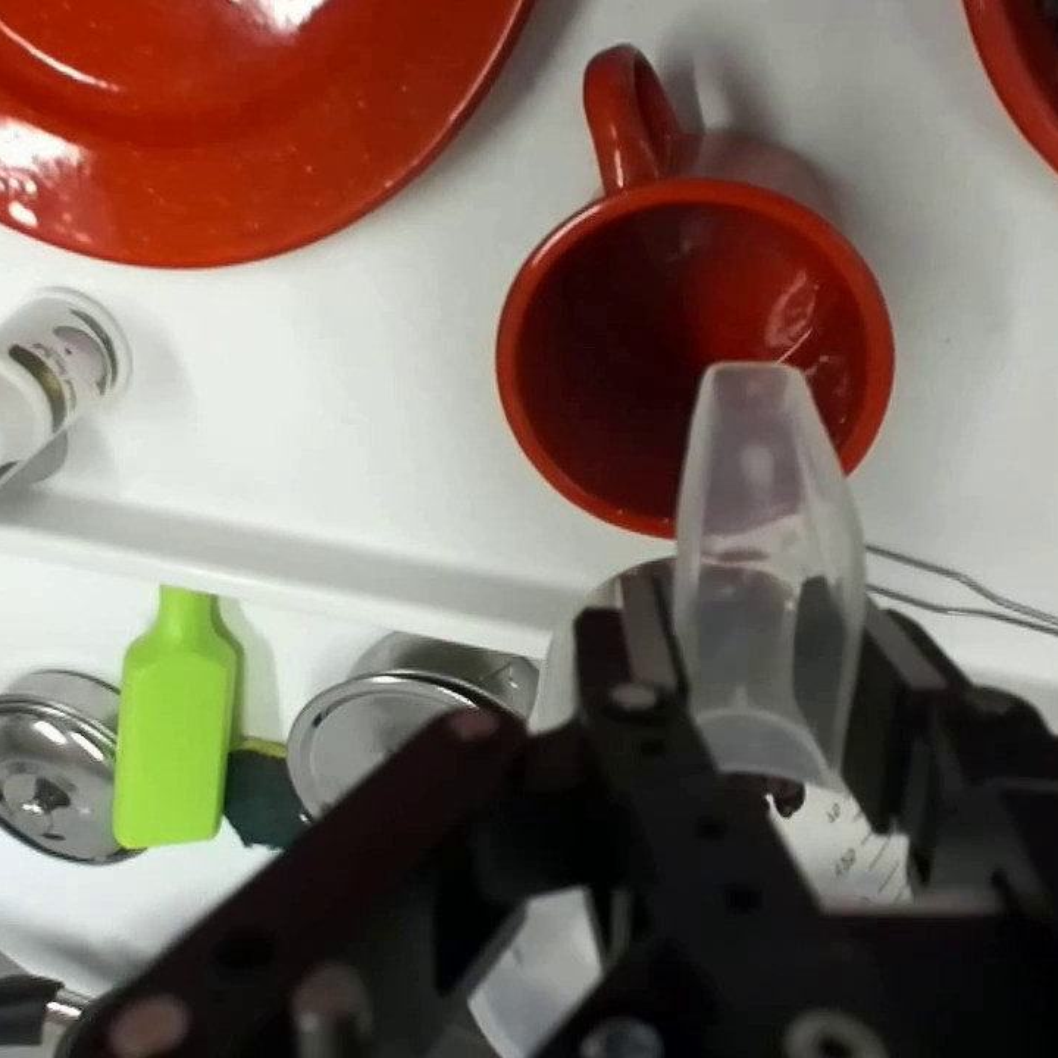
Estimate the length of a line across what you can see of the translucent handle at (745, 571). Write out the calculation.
Physical span ≈ 2.6 cm
Edges: (673, 567), (864, 578)
Span in pixels = √((864 − 673)² + (578 − 567)²) = 191 px
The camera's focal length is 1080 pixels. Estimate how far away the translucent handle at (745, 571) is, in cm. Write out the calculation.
Depth = focal length × physical span / span in pixels = 1080 × 2.6 / 191 = 14.7 cm
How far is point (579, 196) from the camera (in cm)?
32.0
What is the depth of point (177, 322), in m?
0.37
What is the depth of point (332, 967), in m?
0.09
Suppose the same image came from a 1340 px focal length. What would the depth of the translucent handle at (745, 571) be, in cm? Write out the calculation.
Depth = focal length × physical span / span in pixels = 1340 × 2.6 / 191 = 18.2 cm
